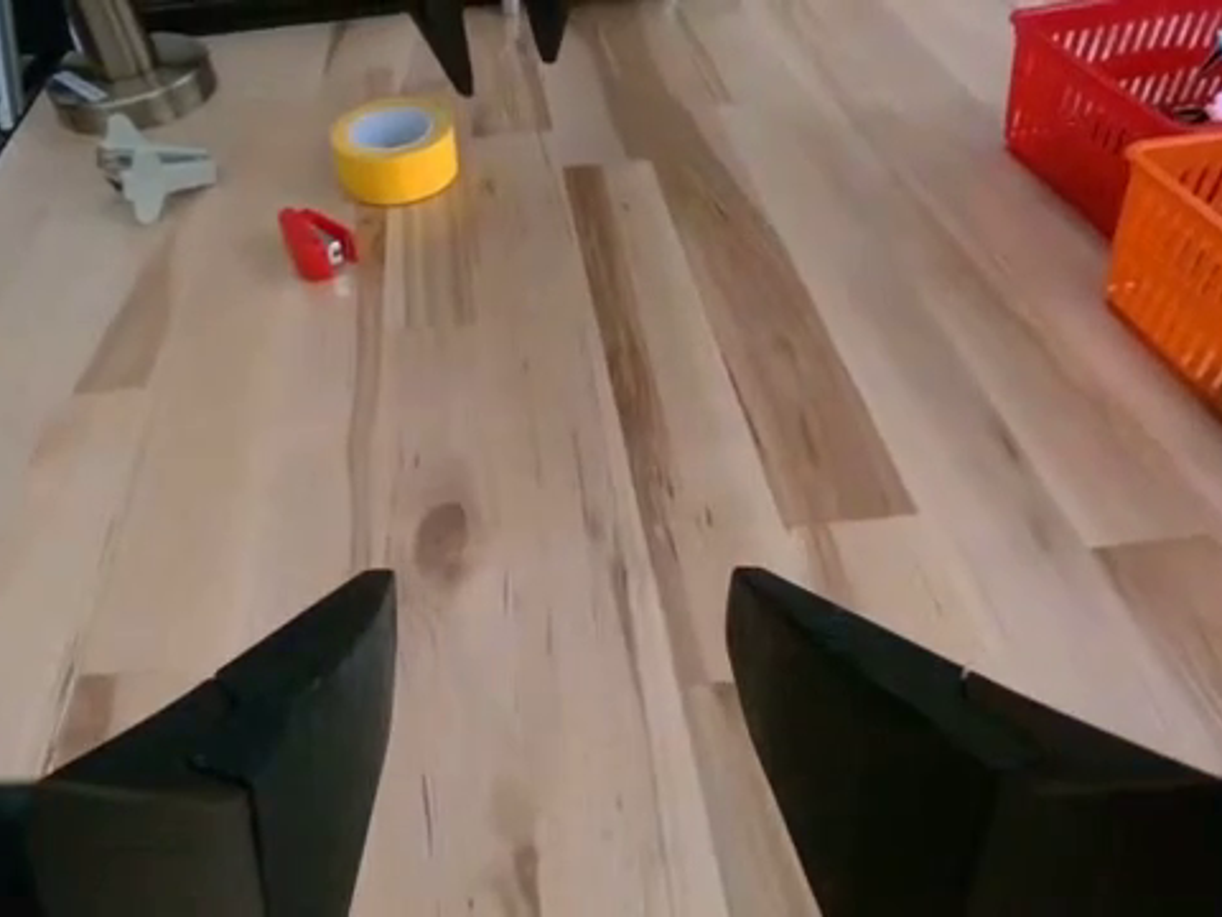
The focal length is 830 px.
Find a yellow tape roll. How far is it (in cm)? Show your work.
Pixel: (393, 141)
Opposite edges: (338, 163), (455, 140)
Apparent size = sqrt((455 - 338)^2 + (163 - 140)^2) = 119 px
Physical size ≈ 5.8 cm
Distance from the camera = focal length * physical size / apparent size = 830 * 5.8 / 119 = 40.5 cm
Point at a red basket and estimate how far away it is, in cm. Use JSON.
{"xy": [1073, 115], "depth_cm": 34.6}
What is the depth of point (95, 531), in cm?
28.4
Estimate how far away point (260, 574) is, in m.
0.267
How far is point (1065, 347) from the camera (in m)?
0.307
